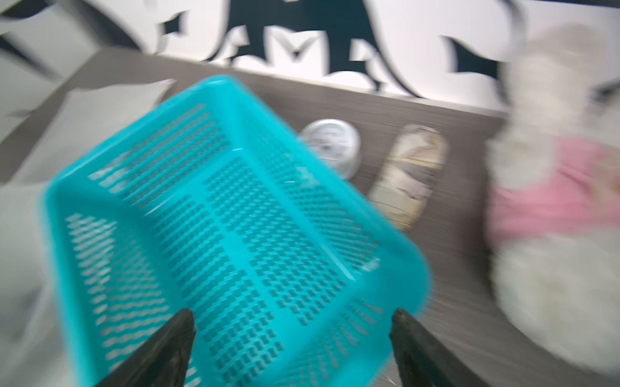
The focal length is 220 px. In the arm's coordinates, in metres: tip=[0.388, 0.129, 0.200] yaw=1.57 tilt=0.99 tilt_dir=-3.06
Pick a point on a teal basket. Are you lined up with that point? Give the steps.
Teal basket: pixel (201, 215)
Spot straight below the gripper: (319, 324)
Error right in the image: about -0.174 m
Error up in the image: about 0.135 m
Image right, in the arm's axes = (cos(yaw), sin(yaw)) = (cos(1.57), sin(1.57)) = (0.001, 1.000)
Image up, in the arm's axes = (-sin(yaw), cos(yaw)) = (-1.000, 0.001)
Move = error right * image right + error up * image up = -0.174 * (0.001, 1.000) + 0.135 * (-1.000, 0.001) = (-0.135, -0.174) m
New position = tip + move = (0.388, 0.129) + (-0.135, -0.174) = (0.253, -0.045) m
Distance to move = sqrt((-0.135)^2 + (-0.174)^2) = 0.220 m
Lined up (within 0.02 m)? 0.220 >= 0.02, so no
